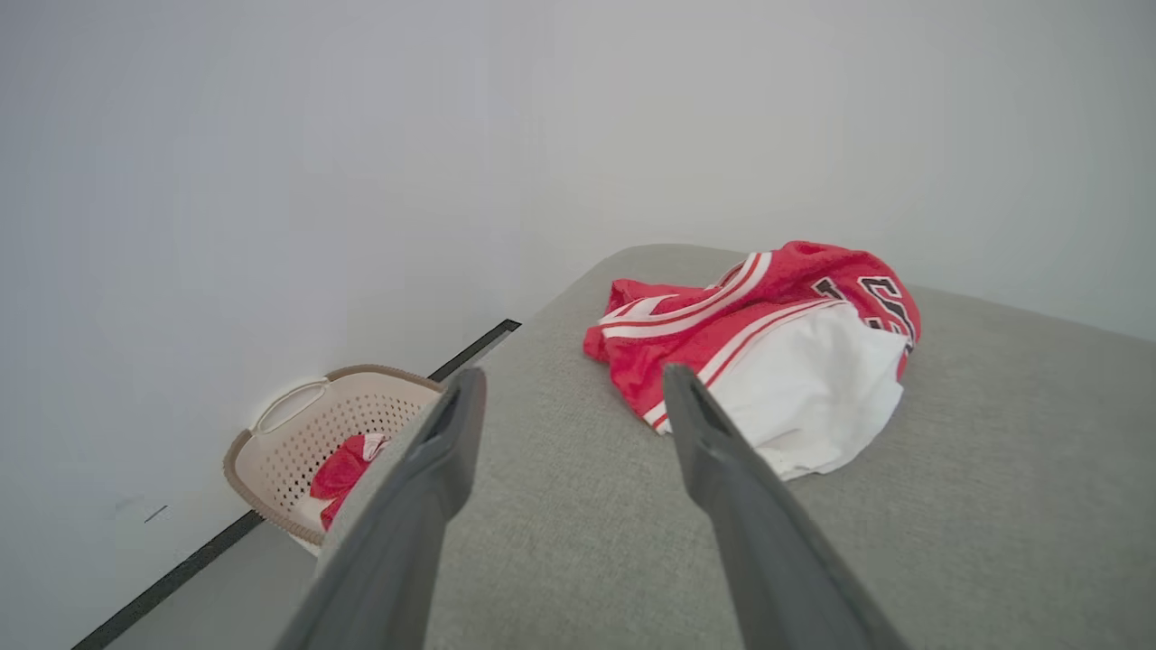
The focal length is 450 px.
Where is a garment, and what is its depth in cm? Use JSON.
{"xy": [792, 335], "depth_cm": 28.3}
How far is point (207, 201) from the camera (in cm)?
49.6
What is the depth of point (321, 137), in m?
0.582
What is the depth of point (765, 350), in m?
0.290
